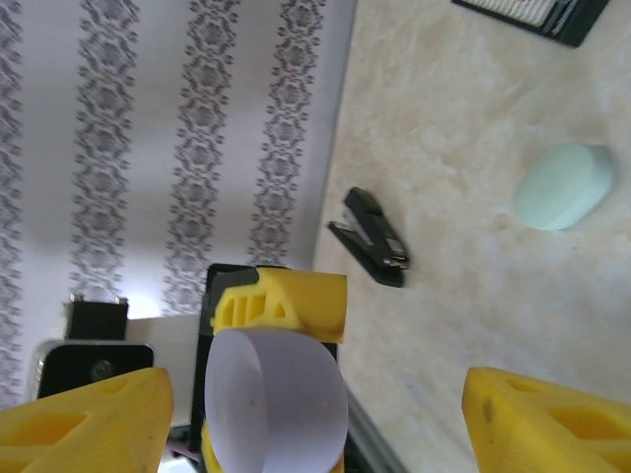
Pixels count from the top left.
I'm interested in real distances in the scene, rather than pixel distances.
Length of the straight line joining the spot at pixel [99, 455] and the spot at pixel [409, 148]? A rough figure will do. Roughly 16in.
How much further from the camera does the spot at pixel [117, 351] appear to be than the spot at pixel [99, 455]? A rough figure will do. Roughly 4in.
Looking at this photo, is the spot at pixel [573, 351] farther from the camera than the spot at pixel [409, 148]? No.
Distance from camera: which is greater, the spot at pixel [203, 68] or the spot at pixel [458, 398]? The spot at pixel [203, 68].
